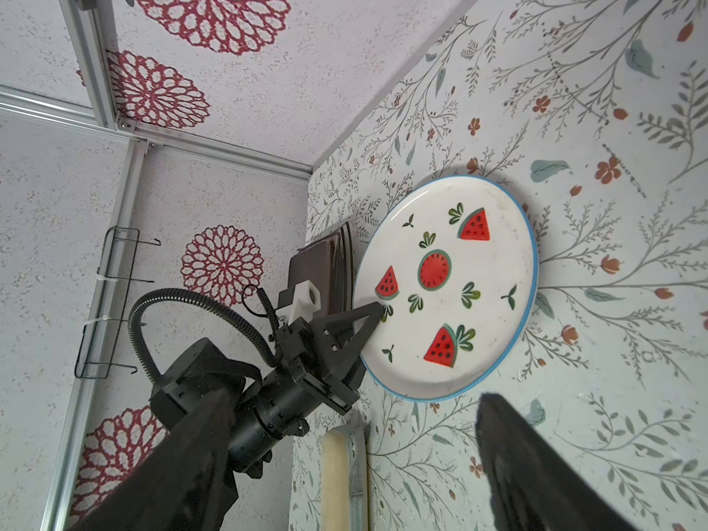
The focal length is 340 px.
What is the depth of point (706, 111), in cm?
19.2
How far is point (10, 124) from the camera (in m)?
0.616
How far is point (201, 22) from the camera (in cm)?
47.7
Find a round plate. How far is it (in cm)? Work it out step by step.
Pixel: (450, 263)
Edges: (397, 395), (491, 182)
Size in the image = √((491 − 397)² + (395 − 182)²) = 233 px
Real size ≈ 21.0 cm
Depth = focal length × real size / size in the image = 340 × 21.0 / 233 = 30.6 cm
